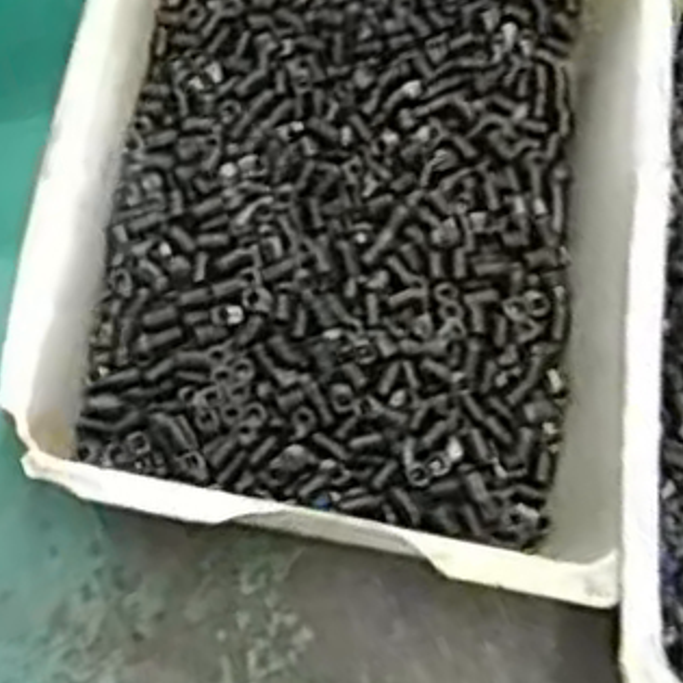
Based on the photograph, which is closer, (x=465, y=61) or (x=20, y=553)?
(x=20, y=553)

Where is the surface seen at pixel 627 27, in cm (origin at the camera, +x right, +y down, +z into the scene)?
(7.2, -8.0, 34.3)

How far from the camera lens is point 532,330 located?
336mm

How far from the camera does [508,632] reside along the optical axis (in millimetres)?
330

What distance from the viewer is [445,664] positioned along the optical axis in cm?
32.5

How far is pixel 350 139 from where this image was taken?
0.349m

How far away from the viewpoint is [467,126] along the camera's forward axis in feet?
1.191

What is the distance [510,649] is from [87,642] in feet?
0.330

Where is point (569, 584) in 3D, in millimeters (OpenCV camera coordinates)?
(46, 49, 283)

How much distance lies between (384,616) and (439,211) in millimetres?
102

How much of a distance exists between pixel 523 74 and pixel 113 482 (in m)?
0.173

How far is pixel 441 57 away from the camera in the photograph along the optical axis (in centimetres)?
37.0

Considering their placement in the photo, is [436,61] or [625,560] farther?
[436,61]

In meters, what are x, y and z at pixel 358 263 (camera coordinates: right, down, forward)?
(0.004, -0.020, 0.334)

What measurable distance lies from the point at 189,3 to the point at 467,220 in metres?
0.094

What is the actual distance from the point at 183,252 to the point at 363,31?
85mm

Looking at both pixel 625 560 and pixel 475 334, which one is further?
pixel 475 334

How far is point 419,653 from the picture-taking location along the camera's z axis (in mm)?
325

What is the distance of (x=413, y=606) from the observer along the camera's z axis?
12.95 inches

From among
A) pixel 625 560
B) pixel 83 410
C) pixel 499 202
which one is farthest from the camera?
pixel 499 202

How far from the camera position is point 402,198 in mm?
347

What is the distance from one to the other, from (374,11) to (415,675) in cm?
17.5

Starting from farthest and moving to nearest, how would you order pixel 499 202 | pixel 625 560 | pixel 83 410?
pixel 499 202 → pixel 83 410 → pixel 625 560
